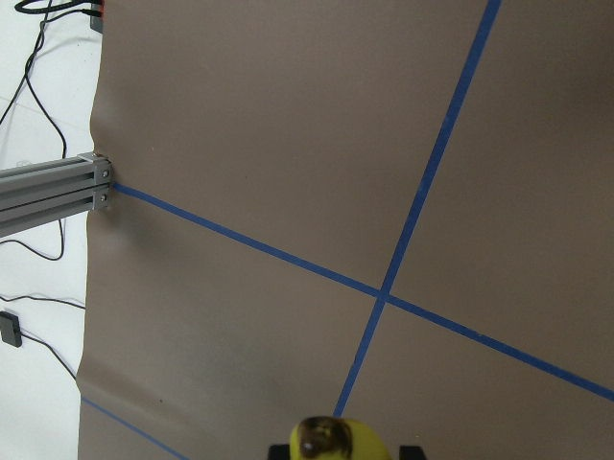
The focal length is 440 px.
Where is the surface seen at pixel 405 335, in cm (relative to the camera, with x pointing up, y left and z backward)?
(-11.6, -10.6, -47.7)

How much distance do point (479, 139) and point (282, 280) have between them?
260mm

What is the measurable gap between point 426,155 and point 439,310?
0.160 meters

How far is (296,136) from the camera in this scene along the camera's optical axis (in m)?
0.457

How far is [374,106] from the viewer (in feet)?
1.375

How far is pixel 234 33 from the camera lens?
449 mm

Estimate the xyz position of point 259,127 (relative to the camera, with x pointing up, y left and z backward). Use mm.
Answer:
(107, 51, -469)

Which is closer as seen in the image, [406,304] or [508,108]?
[508,108]

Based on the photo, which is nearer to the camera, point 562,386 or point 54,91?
point 562,386

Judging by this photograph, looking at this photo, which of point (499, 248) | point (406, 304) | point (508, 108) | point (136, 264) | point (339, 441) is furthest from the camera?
point (136, 264)

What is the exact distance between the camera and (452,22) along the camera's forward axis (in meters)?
0.375

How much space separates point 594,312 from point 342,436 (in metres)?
0.358

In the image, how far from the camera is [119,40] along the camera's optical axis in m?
0.500

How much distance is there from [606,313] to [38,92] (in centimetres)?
82.3

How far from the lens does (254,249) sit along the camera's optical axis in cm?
51.7

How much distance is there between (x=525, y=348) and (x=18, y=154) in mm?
830

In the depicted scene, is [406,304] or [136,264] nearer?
[406,304]

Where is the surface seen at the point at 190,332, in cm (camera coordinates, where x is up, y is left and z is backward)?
(-13.9, 15.7, -59.4)

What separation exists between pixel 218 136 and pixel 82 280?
1.589ft

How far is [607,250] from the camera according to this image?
381mm

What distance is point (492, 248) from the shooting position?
417 millimetres

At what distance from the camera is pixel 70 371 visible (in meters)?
0.902

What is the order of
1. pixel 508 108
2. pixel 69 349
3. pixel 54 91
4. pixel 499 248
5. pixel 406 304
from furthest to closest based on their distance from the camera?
pixel 69 349 → pixel 54 91 → pixel 406 304 → pixel 499 248 → pixel 508 108
